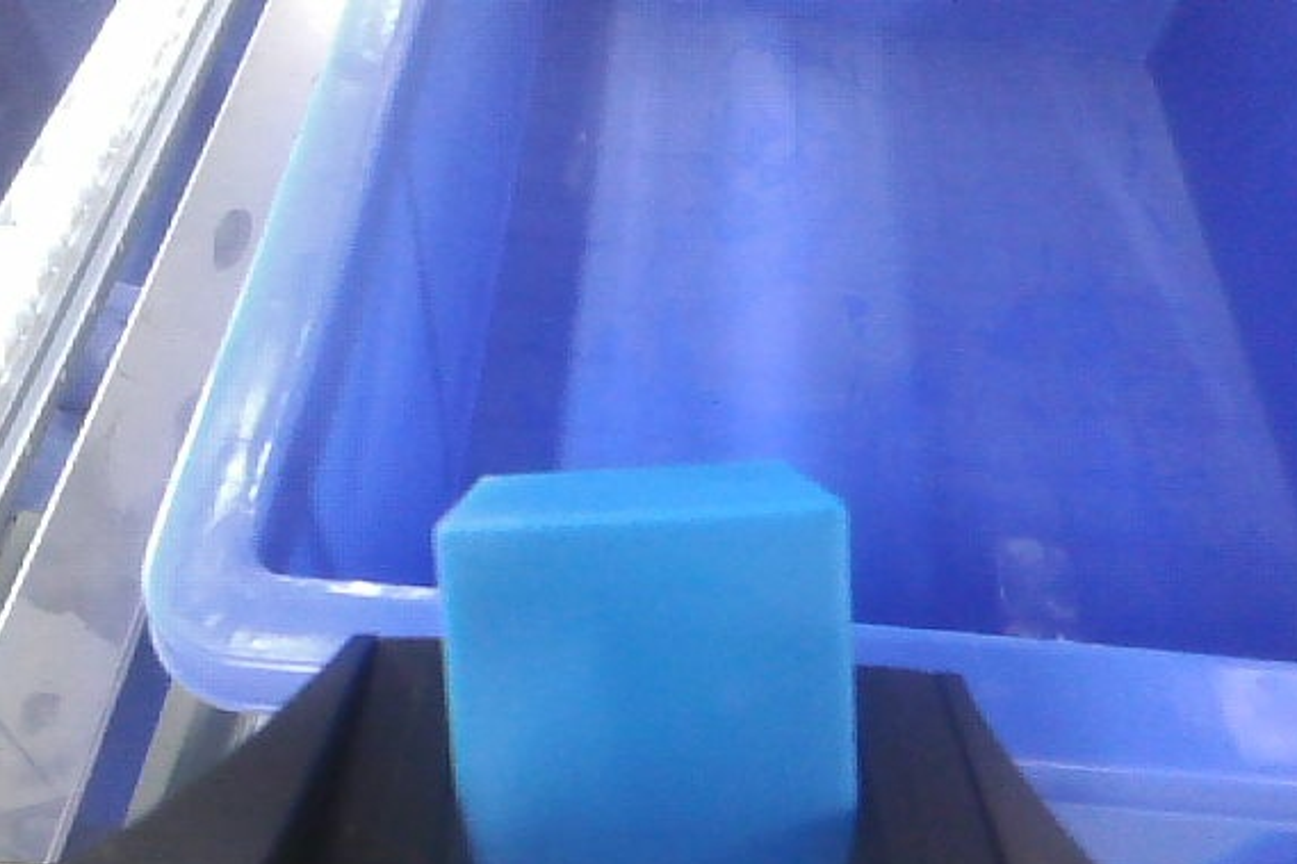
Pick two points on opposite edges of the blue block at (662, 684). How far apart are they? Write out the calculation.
Real size ≈ 3.4 cm
Opposite edges: (449, 696), (854, 675)
Apparent size = √((854 - 449)² + (696 - 675)²) = 406 px
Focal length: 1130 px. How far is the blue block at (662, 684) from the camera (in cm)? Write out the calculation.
Depth = focal length × real size / apparent size = 1130 × 3.4 / 406 = 9.5 cm
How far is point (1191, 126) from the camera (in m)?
0.522
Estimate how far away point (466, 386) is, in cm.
38.5
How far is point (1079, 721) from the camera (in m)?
0.179
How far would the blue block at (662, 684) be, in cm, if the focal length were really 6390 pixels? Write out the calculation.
Depth = focal length × real size / apparent size = 6390 × 3.4 / 406 = 53.5 cm
